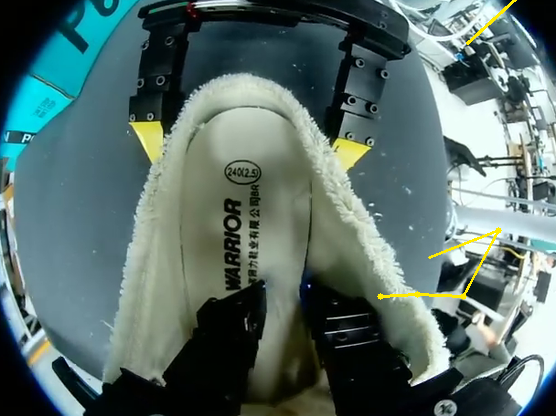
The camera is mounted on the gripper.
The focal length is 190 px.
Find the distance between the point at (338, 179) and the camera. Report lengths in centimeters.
7
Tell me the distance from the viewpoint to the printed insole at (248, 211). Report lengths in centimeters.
10
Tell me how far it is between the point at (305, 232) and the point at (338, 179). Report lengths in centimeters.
4
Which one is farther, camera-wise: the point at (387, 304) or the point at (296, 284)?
point at (296, 284)
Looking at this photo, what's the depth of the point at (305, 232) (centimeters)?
10
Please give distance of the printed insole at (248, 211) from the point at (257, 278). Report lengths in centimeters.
4
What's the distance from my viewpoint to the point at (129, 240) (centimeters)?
10
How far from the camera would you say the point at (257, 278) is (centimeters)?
10
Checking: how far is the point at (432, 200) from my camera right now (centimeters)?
14
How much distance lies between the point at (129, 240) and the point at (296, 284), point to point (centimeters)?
12
